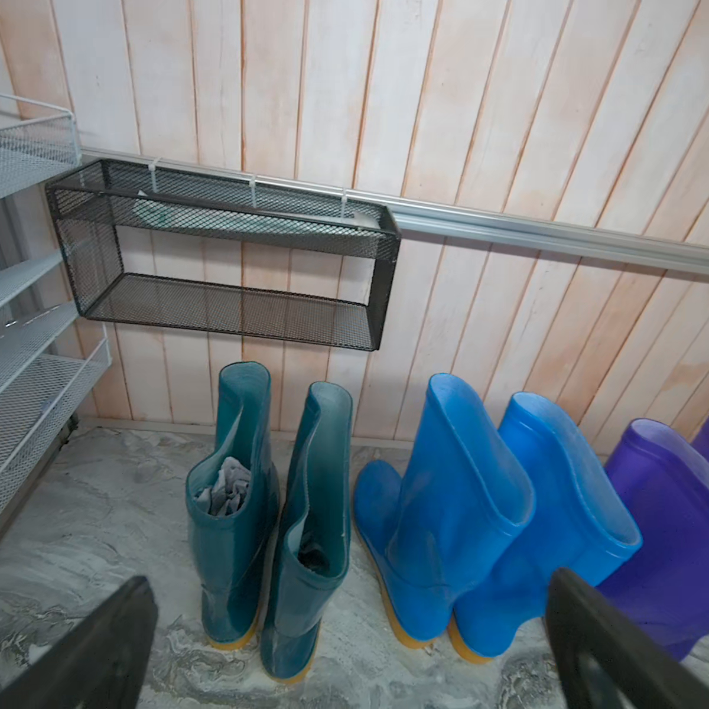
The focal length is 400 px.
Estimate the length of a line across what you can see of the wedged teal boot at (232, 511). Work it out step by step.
Actual size: about 28.1 cm
Edges: (232, 364), (232, 649)
Size in the image = 649 - 364 = 285 px
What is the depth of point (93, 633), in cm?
7.5
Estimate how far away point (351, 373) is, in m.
0.654
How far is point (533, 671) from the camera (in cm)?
45.3
